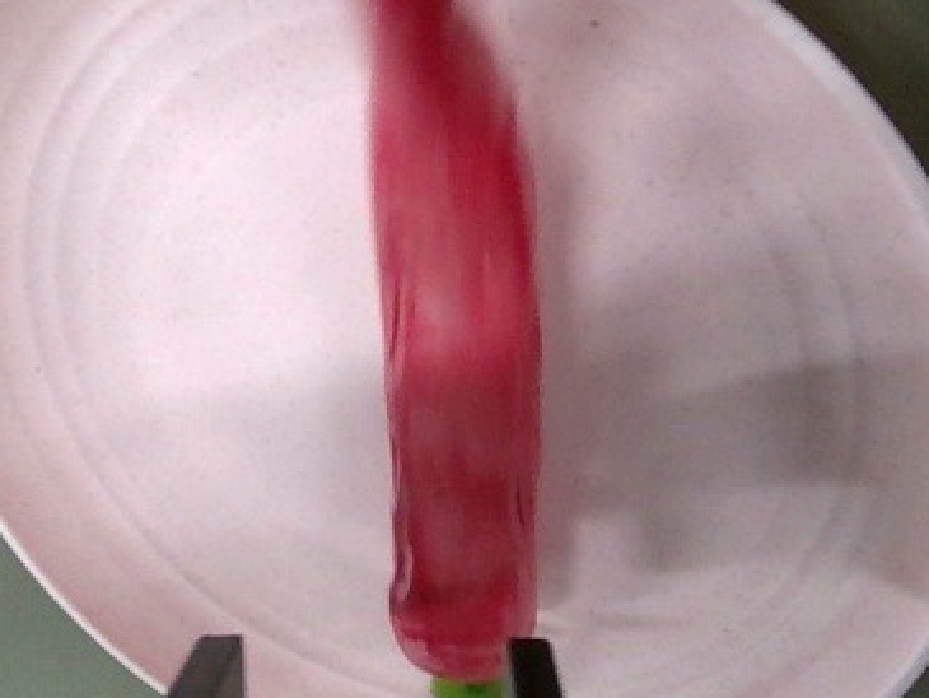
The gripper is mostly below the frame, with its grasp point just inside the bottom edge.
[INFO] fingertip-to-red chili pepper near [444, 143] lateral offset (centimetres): 1.2 to the right
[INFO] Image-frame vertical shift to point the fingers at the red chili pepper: up
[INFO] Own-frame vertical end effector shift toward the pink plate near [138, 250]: up
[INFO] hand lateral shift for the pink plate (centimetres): 4.7 to the left
